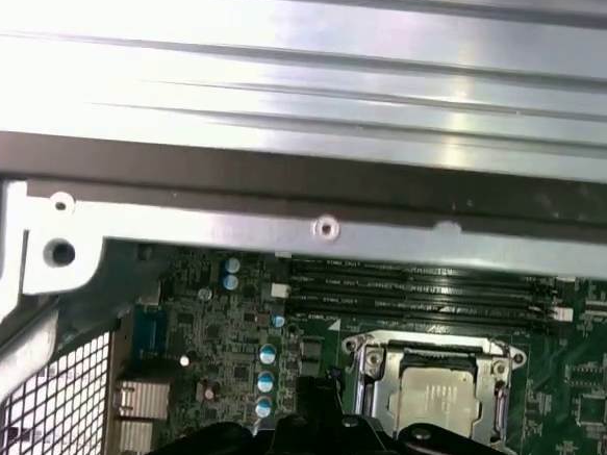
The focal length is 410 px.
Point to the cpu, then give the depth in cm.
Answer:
(439, 404), 22.2 cm

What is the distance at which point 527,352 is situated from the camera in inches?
9.20

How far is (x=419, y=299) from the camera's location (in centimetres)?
22.9

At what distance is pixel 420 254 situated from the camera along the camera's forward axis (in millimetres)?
79

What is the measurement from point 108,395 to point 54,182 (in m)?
0.147

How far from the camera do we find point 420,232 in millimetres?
79

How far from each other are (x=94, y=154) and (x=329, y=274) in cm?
16.5

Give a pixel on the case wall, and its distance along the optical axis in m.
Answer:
(302,102), 0.248 m

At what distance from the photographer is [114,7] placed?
0.789 ft

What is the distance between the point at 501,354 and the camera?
23.1 cm

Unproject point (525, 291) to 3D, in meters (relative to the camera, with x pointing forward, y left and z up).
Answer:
(0.229, -0.122, -0.035)

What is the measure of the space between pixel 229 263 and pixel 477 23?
0.209 meters

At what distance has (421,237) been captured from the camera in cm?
7.9

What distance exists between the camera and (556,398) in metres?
0.234

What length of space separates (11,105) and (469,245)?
0.882 feet

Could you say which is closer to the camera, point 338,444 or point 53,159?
point 53,159

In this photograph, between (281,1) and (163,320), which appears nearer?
(163,320)

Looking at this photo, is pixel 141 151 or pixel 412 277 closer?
pixel 141 151

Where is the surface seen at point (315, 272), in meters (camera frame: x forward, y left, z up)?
(0.226, -0.007, -0.024)
